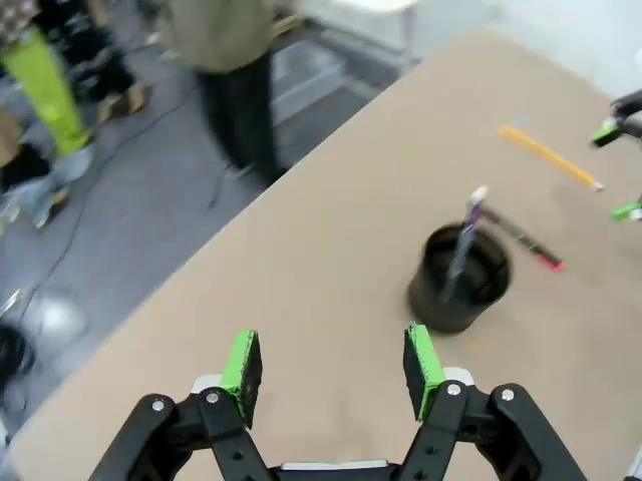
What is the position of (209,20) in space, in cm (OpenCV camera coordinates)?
(-28.6, -58.0, 78.1)

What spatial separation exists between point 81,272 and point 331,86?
1503 millimetres

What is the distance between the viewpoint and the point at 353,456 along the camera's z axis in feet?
0.996

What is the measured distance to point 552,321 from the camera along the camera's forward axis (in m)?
0.344

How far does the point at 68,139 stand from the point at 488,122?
6.384ft

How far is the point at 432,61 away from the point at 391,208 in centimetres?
33.2

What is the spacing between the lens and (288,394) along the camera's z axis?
336mm

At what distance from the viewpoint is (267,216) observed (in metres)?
0.431

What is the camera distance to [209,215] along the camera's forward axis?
58.13 inches

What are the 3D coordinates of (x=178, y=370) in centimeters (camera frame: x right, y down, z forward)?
(-15.2, 13.3, 35.2)

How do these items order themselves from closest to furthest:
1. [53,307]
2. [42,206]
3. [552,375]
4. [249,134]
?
[552,375] → [249,134] → [53,307] → [42,206]

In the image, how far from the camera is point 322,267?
397mm

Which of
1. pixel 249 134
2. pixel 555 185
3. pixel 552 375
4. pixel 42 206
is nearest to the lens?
pixel 552 375

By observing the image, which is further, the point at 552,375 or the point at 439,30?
the point at 439,30

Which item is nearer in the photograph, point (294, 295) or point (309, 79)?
point (294, 295)

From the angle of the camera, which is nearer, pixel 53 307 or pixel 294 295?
pixel 294 295

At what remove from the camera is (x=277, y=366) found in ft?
1.146

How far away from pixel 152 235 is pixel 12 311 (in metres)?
0.901

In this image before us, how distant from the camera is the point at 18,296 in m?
1.350

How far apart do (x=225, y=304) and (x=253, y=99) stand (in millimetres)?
848

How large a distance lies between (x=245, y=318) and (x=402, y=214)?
0.704 feet

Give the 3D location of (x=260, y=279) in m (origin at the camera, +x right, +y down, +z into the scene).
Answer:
(-0.066, 0.037, 0.395)

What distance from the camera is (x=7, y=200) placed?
56.14 inches
